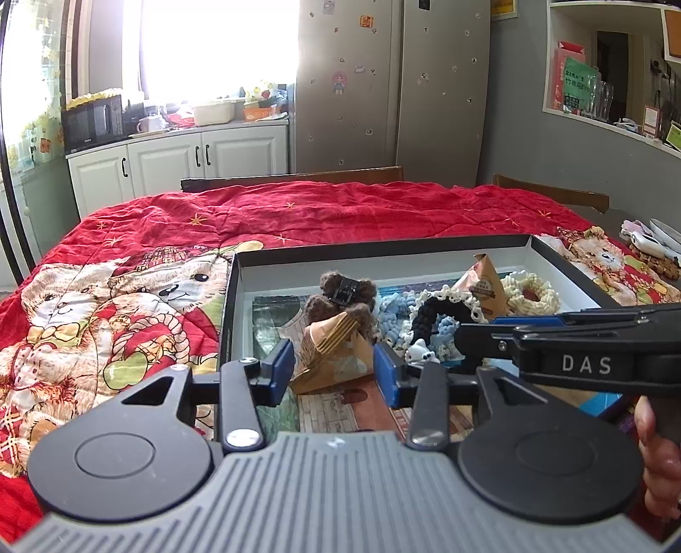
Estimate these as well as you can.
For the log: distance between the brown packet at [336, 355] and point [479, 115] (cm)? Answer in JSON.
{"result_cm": 154.5}
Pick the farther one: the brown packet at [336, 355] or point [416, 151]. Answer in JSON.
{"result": "point [416, 151]"}
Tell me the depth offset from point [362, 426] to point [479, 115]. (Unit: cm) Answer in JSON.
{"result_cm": 113.5}
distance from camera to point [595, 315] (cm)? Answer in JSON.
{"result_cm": 13.8}
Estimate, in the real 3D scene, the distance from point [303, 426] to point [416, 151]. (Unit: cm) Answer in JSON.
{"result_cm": 137.9}
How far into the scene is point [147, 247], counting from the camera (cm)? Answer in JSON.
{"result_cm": 33.2}
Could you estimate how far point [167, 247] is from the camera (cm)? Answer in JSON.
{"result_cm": 33.8}
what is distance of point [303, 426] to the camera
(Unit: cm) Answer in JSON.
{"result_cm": 15.8}
